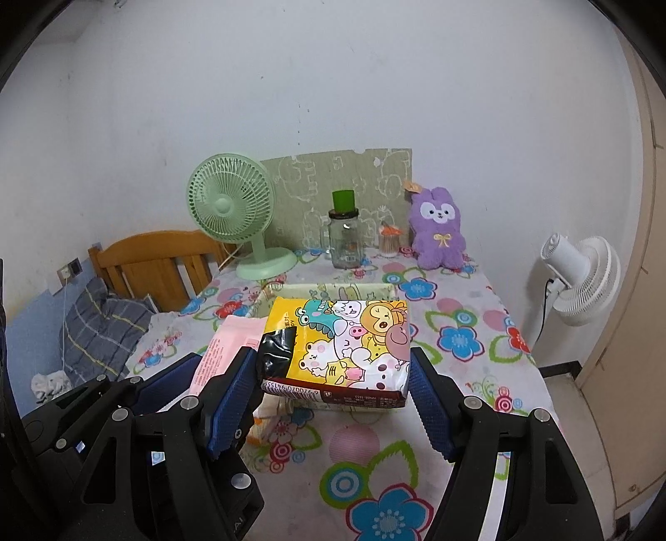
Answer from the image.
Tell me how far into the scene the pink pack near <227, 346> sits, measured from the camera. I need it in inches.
approximately 5.9 inches
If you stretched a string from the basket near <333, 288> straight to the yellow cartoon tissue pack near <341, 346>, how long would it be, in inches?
approximately 10.6 inches
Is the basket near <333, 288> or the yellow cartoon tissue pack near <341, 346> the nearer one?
the yellow cartoon tissue pack
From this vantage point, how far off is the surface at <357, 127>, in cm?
approximately 58.7 centimetres
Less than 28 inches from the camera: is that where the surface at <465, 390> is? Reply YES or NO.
YES
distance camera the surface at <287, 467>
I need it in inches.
approximately 9.3 inches
